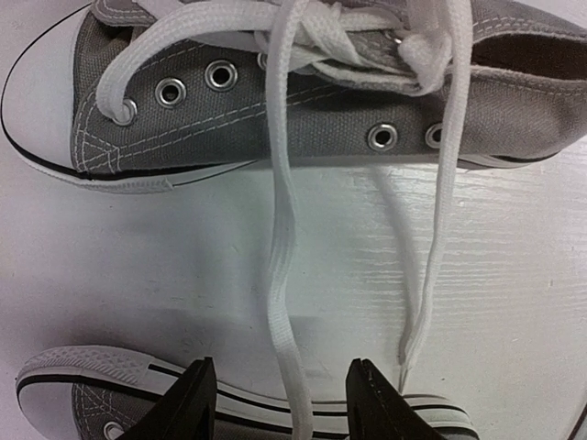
| depth excess of pixel column 425, row 185 over pixel column 352, row 380 | 3 cm. |
| pixel column 440, row 374 z-depth | 13 cm. |
| pixel column 389, row 258 distance from lens | 13 cm. |
| measured depth of pixel column 308, row 402 | 13 cm. |
| depth of pixel column 455, row 203 | 12 cm. |
